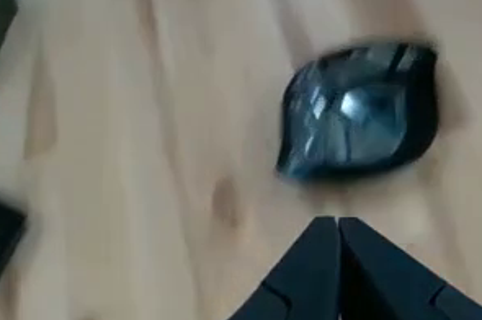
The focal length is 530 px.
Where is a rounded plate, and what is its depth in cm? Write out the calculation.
Location: (360, 115)
Edge pixels: (281, 109), (437, 109)
Span in the image = 437 − 281 = 156 px
Physical span ≈ 8.5 cm
Depth = focal length × physical span / span in the image = 530 × 8.5 / 156 = 28.9 cm
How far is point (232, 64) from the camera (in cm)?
36.2
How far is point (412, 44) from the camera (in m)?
0.293
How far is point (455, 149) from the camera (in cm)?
29.1
